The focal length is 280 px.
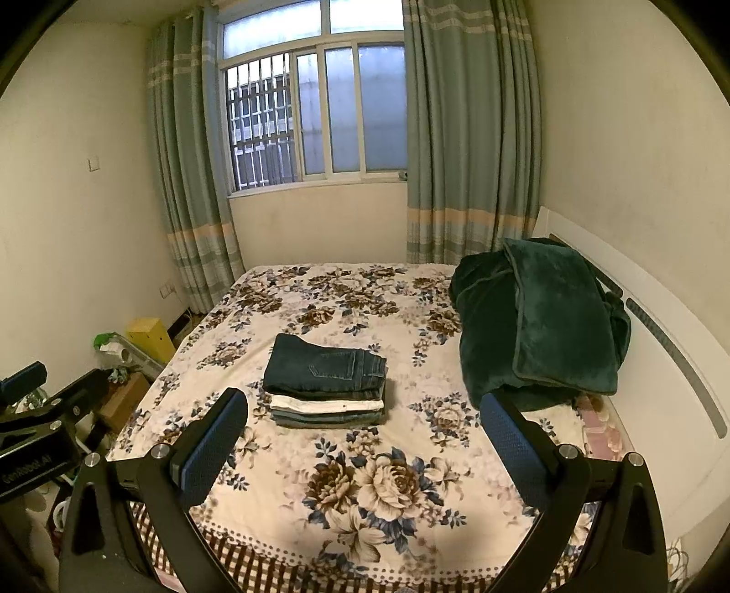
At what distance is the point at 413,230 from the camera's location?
170.2cm

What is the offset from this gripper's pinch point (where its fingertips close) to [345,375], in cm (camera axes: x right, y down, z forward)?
(-4.6, 13.3, 56.7)

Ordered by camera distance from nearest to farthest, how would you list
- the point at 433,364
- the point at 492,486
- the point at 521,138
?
the point at 492,486 < the point at 433,364 < the point at 521,138

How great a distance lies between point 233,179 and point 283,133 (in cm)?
52.9

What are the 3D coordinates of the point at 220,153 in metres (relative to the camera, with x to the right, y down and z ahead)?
(-1.005, -1.092, 1.563)

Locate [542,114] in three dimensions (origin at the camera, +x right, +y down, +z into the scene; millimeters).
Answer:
(1138, -1233, 1168)

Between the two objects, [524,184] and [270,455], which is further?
[524,184]

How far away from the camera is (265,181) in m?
1.88

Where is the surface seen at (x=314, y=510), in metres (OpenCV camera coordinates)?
(-0.119, 0.496, 0.551)

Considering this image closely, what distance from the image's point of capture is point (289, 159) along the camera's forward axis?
69.85 inches

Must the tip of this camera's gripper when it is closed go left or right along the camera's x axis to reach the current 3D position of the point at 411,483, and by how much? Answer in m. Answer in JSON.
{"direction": "right", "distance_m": 0.124}

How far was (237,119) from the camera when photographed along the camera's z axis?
1.63m

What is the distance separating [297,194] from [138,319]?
1466mm

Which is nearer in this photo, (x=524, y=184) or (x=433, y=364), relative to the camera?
(x=433, y=364)

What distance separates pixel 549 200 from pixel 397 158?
40.02 inches

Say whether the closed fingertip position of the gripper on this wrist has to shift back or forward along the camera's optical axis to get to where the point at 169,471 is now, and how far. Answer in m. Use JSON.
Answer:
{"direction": "back", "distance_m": 0.065}

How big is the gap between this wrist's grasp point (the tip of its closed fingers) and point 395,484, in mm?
644

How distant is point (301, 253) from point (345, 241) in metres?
0.33

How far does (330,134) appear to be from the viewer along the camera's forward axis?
1602 millimetres

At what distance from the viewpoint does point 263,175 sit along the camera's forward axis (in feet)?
6.09

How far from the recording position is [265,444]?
71.2 cm

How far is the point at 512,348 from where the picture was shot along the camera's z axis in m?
0.71

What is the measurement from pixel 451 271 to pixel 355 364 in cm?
104.2

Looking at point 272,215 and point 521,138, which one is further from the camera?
point 272,215

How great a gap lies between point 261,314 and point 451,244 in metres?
1.23

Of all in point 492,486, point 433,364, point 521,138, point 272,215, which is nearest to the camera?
point 492,486

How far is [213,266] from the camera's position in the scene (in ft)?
6.37
